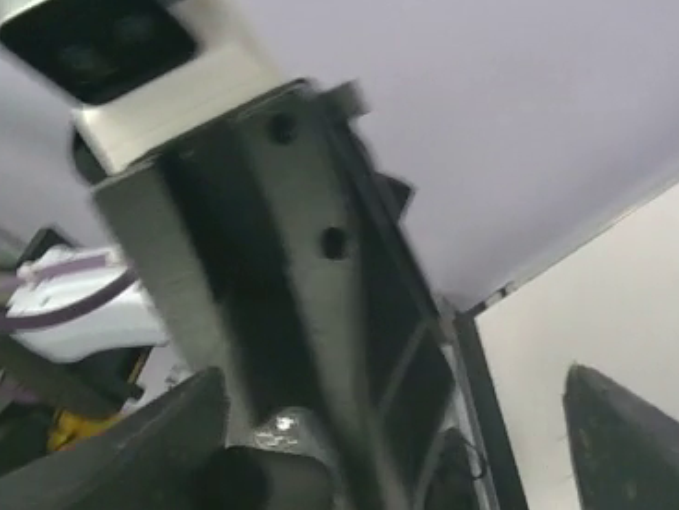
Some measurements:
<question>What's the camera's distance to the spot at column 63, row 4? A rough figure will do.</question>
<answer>roughly 0.18 metres</answer>
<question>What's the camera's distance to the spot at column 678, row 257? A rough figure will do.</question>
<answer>roughly 0.67 metres</answer>
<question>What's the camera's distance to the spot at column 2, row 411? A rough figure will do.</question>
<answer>roughly 0.74 metres</answer>
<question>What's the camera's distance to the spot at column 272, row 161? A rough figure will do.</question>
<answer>roughly 0.19 metres</answer>
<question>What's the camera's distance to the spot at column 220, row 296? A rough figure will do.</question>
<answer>roughly 0.19 metres</answer>
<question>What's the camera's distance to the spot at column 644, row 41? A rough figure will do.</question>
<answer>roughly 0.71 metres</answer>
